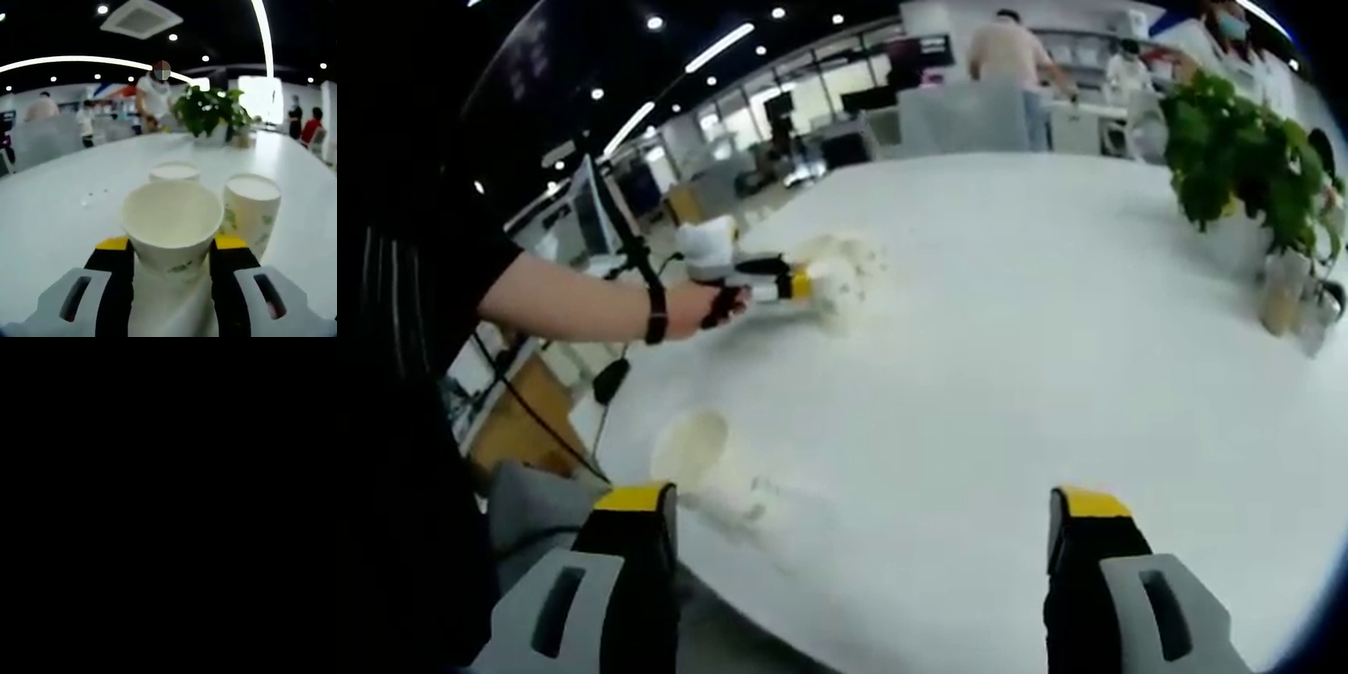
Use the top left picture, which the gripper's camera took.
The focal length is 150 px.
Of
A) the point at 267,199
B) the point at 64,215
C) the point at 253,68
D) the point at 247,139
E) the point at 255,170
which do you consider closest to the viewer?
the point at 267,199

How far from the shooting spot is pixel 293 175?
32.0 centimetres

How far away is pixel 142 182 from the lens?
1.114 ft

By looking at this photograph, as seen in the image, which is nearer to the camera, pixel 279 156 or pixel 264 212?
pixel 264 212

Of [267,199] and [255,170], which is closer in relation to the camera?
[267,199]

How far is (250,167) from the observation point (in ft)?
1.310

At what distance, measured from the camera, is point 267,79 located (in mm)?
3630

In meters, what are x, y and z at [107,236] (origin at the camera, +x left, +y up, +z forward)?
(0.083, -0.092, 0.177)

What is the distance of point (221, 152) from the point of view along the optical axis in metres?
0.570

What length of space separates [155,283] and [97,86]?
573.3cm

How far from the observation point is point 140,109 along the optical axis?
4.410 ft

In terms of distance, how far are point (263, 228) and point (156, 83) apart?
1540 millimetres

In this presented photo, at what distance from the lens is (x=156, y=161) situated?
49.1cm

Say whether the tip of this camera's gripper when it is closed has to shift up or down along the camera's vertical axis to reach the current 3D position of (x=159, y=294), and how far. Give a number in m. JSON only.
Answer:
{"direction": "down", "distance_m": 0.061}

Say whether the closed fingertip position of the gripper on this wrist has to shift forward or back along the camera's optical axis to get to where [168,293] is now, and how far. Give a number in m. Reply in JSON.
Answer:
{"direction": "back", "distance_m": 0.021}

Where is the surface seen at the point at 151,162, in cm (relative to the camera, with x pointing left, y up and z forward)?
(5.5, 1.9, 48.0)

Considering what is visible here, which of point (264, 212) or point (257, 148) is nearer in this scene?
point (264, 212)

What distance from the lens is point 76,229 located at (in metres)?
0.184

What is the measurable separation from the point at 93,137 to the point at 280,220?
2584mm

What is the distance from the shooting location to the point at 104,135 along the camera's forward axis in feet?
7.352

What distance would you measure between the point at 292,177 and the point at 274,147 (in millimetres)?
468

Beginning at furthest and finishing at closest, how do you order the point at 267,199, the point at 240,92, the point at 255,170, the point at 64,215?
the point at 240,92 → the point at 255,170 → the point at 64,215 → the point at 267,199

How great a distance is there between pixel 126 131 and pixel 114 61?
2145 mm

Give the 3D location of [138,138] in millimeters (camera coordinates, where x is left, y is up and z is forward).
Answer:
(208, 210, 1022)

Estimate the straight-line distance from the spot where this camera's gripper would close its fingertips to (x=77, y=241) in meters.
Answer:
0.136

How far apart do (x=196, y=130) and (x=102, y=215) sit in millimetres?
547

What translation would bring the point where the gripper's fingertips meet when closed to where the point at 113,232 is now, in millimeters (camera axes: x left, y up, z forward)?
(74, -34, 62)
